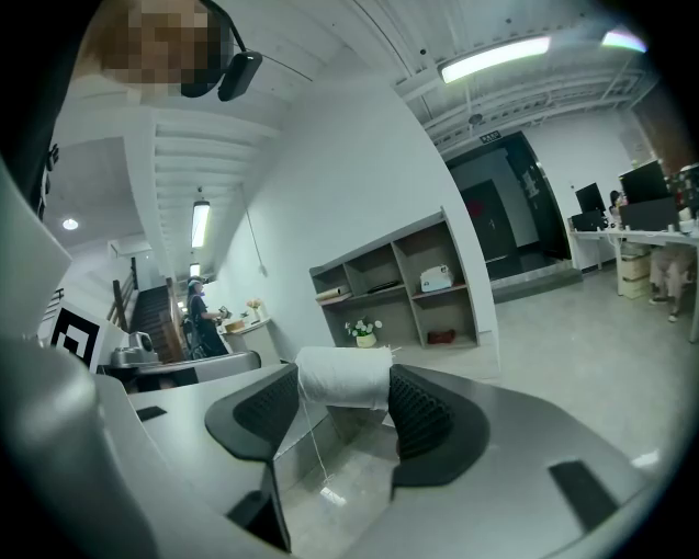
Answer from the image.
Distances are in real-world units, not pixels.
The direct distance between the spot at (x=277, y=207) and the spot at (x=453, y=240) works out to 1393 mm.
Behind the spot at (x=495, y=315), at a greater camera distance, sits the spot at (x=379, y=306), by 361 mm.
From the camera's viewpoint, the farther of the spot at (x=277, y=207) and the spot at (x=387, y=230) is the spot at (x=277, y=207).
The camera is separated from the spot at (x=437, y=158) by 601 mm.
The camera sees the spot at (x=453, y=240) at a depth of 560 mm.
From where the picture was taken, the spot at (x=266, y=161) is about 1334 mm away.
